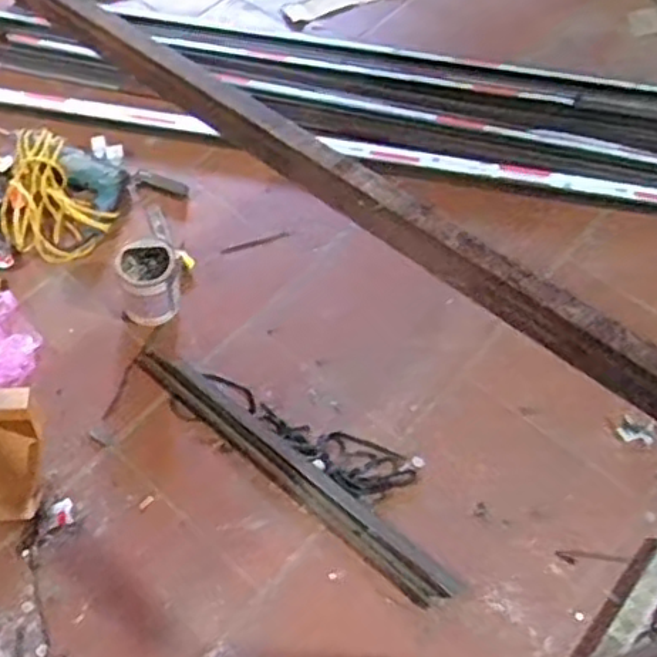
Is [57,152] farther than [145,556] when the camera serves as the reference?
Yes

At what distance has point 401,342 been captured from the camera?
1.78m

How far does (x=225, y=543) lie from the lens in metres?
1.51

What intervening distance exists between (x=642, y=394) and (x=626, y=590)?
0.86m

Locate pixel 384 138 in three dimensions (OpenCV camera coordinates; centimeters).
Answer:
(13.7, -49.0, 210.4)

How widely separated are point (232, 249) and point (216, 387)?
35.9 centimetres

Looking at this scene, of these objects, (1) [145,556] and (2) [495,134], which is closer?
(1) [145,556]

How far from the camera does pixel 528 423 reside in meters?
1.70

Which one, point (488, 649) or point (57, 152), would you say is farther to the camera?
point (57, 152)

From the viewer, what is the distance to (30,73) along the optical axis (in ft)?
6.60

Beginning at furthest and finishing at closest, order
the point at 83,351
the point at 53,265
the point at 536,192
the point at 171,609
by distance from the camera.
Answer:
the point at 536,192, the point at 53,265, the point at 83,351, the point at 171,609

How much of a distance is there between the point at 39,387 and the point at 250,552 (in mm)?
512

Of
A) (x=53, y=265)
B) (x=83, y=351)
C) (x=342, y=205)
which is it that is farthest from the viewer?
(x=53, y=265)

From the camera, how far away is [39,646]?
1.37 m

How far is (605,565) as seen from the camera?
156.3 cm

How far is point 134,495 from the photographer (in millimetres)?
1527

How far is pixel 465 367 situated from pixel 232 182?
2.188 ft

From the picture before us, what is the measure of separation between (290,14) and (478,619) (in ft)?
5.20

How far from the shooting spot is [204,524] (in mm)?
1525

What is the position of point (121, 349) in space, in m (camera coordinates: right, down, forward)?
(-0.433, 0.043, 1.650)

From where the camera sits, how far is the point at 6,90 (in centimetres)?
198.3

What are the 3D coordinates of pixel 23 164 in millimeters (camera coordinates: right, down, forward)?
(-730, -394, 1832)

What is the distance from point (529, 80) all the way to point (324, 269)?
794 millimetres
